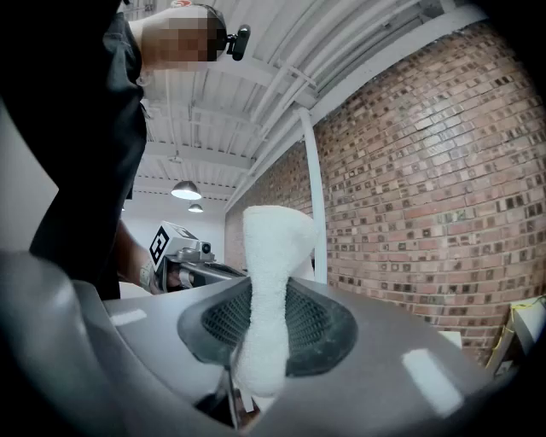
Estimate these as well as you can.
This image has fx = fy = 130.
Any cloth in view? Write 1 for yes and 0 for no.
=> 1
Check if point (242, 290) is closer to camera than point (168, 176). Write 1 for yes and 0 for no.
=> 1
